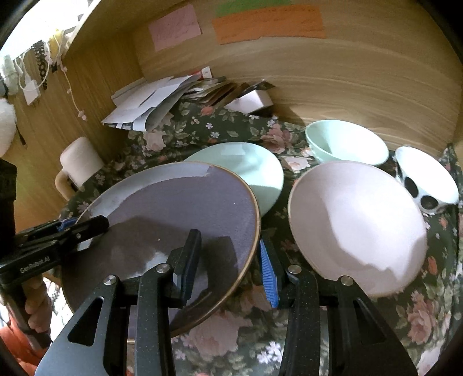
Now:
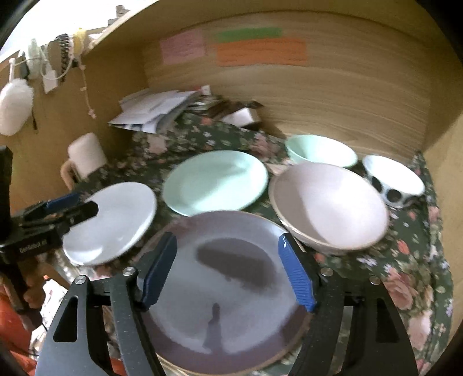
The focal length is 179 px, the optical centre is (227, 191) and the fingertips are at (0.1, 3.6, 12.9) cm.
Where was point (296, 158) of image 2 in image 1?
[318, 151]
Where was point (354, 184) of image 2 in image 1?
[388, 190]
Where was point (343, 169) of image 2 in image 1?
[374, 169]
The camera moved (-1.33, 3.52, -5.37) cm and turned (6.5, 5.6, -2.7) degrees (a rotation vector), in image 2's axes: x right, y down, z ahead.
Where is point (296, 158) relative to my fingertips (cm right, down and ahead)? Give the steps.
Match in image 1: (318, 151)
Lens distortion: large, but it has little effect on this depth
With the camera's turn undone = (318, 151) rotated by (-6.5, -5.6, 2.7) degrees = (297, 177)
Disparity in y = 177 - 158 = 19 px
Pixels from centre = 177 - 191 = -14 px
Depth = (focal length * move down - pixels from centre * move ahead) / disparity = (179 * 3.52 - (-14) * (-5.37)) / 19 = (630.08 - 75.18) / 19 = 554.9 / 19 = 29.2 cm
Right of the camera ≈ 12.1 cm
Down from the camera ≈ -5.9 cm
Offset = (right, down, depth) - fingertips = (12.1, -5.9, 29.2) - (0.1, 3.6, 12.9) = (12.0, -9.5, 16.3) cm
Between the fingers? no
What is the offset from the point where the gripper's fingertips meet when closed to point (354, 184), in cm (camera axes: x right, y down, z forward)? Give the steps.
Match in image 1: (388, 190)
Lens distortion: too large to triangulate
Estimated depth ≈ 21.6 cm
Right of the camera ≈ 18.9 cm
Down from the camera ≈ -1.0 cm
Offset = (right, down, depth) - fingertips = (18.9, -1.0, 21.6) - (0.1, 3.6, 12.9) = (18.8, -4.6, 8.7) cm
Between the fingers? no
